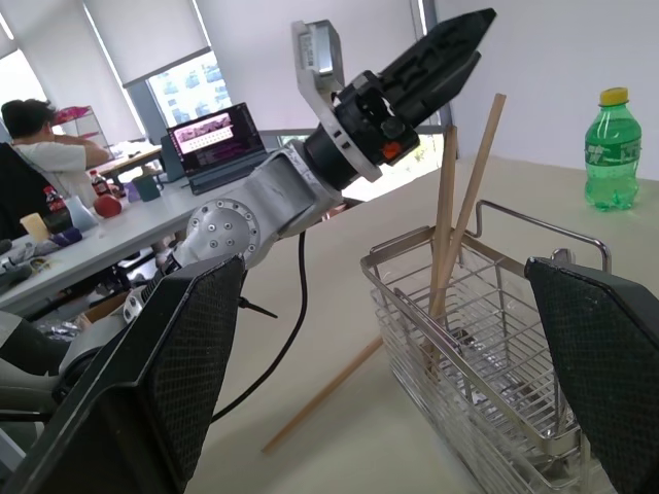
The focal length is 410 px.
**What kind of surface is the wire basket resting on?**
A pale tabletop

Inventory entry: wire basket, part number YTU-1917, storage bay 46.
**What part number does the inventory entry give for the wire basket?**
The part number given for the wire basket is YTU-1917.

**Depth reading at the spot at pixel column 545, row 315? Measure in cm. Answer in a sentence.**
In this image, the depth of the spot at pixel column 545, row 315 is roughly 9.4cm.

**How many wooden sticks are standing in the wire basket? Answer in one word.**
Two

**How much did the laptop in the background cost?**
The photo can't show what the laptop cost, so I can't tell.

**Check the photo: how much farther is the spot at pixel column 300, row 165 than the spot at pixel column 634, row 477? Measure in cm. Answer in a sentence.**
The spot at pixel column 300, row 165 sits deeper in the scene than the spot at pixel column 634, row 477, by 22.4cm.

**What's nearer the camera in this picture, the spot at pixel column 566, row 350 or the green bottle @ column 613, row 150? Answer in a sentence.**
Of the spot at pixel column 566, row 350 and the green bottle @ column 613, row 150, the lower depth value goes to the spot at pixel column 566, row 350.

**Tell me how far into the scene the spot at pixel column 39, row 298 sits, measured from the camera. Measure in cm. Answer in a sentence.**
From the lens, the spot at pixel column 39, row 298 is about 103.7cm away.

